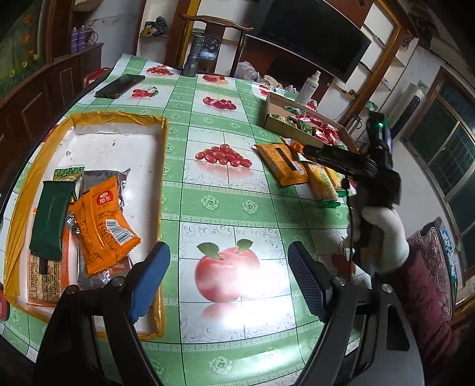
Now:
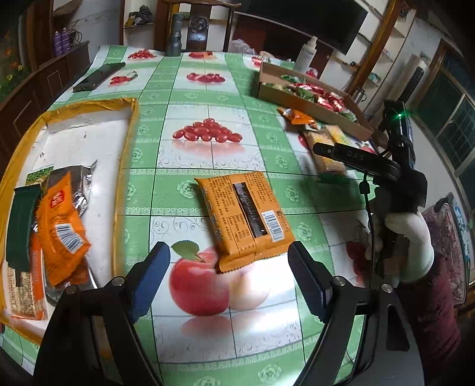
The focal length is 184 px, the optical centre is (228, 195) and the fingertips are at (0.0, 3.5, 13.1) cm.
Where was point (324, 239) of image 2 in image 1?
[314, 249]
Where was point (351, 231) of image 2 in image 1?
[336, 245]
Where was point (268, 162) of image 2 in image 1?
[271, 186]
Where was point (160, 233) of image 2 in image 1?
[187, 235]
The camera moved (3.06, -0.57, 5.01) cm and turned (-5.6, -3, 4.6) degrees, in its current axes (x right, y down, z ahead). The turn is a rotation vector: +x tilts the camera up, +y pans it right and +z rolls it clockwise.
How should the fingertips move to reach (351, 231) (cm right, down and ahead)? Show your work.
Same point in image 1: (336, 245)
Lens distortion: too large to triangulate
Estimated depth ≈ 20.7 cm
Right of the camera ≈ 16.9 cm
Down from the camera ≈ 5.0 cm
Offset = (right, down, depth) − fingertips = (16.9, 5.0, 20.7) − (0.0, 3.5, 13.1) = (16.9, 1.5, 7.6) cm
Between the fingers? no
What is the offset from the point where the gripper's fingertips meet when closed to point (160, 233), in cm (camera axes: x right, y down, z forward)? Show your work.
Same point in image 1: (187, 235)
Lens distortion: too large to triangulate
Estimated depth ≈ 15.9 cm
Right of the camera ≈ -6.4 cm
Down from the camera ≈ 3.6 cm
Offset = (right, down, depth) − fingertips = (-6.4, 3.6, 15.9) − (0.0, 3.5, 13.1) = (-6.4, 0.1, 2.8) cm
Between the fingers? no
